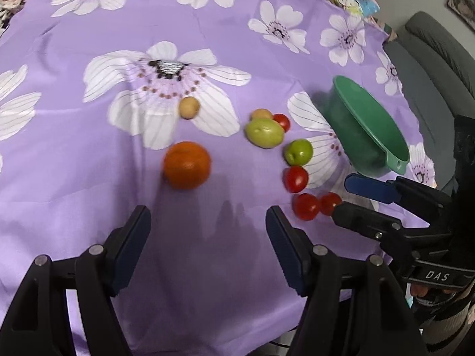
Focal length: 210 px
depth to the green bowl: 9 in
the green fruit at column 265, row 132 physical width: 2 in
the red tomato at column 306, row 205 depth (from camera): 7 in
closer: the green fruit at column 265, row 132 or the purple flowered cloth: The purple flowered cloth
